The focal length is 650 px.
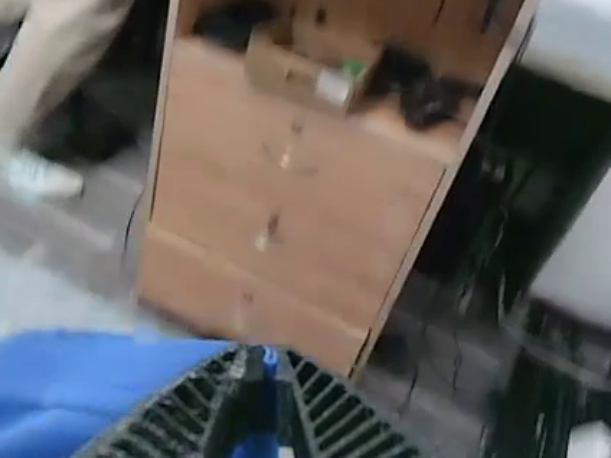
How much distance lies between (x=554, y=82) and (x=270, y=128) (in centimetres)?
44.8

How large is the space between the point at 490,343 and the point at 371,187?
0.555 meters

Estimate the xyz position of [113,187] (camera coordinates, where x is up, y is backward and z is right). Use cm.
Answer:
(8.6, -138.0, -40.4)

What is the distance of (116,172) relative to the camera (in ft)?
4.653

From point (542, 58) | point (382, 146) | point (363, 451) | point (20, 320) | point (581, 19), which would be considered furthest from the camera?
point (581, 19)

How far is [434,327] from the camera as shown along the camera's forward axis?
1252 mm

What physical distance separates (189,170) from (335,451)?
886mm

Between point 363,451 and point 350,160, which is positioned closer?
point 363,451

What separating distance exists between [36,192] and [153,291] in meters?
0.384

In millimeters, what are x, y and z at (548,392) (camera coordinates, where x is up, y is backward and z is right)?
(-290, -1156, 431)

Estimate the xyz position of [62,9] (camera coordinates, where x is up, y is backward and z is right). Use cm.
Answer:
(39.6, -119.8, -43.8)

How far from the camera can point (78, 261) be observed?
119.9cm

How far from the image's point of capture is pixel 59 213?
50.48 inches

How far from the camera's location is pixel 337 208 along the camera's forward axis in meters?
0.893

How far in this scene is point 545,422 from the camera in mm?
1101

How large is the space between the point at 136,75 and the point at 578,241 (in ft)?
3.735

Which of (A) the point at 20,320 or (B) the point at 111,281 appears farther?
(B) the point at 111,281

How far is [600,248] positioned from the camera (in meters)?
1.252

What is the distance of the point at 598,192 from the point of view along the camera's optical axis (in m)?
1.199

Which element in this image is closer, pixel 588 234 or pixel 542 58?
pixel 542 58

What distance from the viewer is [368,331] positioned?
3.266 feet

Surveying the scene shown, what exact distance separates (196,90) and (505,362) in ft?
2.500

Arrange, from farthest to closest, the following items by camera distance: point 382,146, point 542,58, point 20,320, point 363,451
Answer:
point 542,58 > point 382,146 > point 20,320 > point 363,451
